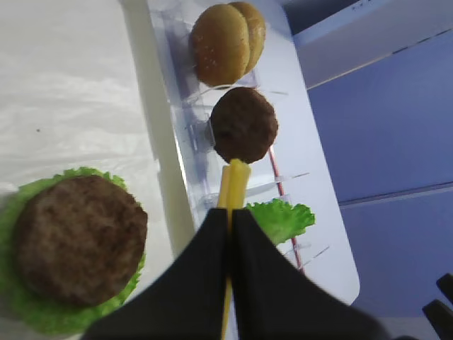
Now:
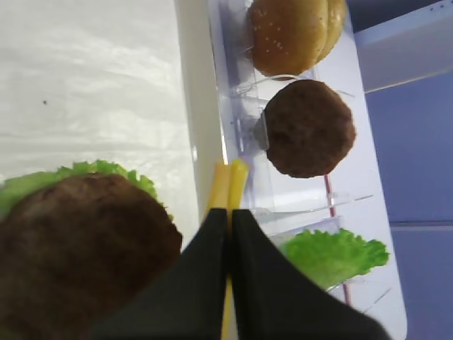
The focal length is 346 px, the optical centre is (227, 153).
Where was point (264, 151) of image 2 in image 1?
[213, 148]
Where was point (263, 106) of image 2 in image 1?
[210, 112]
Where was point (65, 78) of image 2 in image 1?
[49, 110]
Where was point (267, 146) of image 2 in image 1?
[214, 143]
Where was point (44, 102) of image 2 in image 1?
[38, 130]
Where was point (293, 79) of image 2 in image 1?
[229, 88]
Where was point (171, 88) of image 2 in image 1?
[132, 107]
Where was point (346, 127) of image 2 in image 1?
[269, 120]
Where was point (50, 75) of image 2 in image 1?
[38, 110]
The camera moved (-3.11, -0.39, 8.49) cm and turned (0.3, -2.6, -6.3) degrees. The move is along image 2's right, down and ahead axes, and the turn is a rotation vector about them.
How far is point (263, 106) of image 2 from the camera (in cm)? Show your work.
Same point in image 1: (210, 112)
Lens distortion: small
Without the rotation = (210, 112) rotated by (-0.3, 2.6, 6.3) degrees = (230, 113)
Shift in x = 230 - 263 = -33 px
Pixels from centre = 230 - 227 = 3 px
Depth = (focal length × move right - pixels from centre × move ahead) / shift = (346 × (-3.11) - 3 × 8.49) / (-33) = (-1076.06 - 25.47) / (-33) = -1101.53 / (-33) = 33.4 cm
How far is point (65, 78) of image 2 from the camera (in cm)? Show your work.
Same point in image 1: (49, 110)
Lens distortion: small
Without the rotation = (49, 110) rotated by (-0.3, 2.6, 6.3) degrees = (74, 95)
Shift in y = 95 - 78 = 17 px
Pixels from centre = 95 - 153 = -58 px
Depth = (focal length × move down - pixels from centre × move ahead) / shift = (346 × (-0.39) - (-58) × 8.49) / 17 = (-134.94 - (-492.42)) / 17 = 357.48 / 17 = 21.0 cm
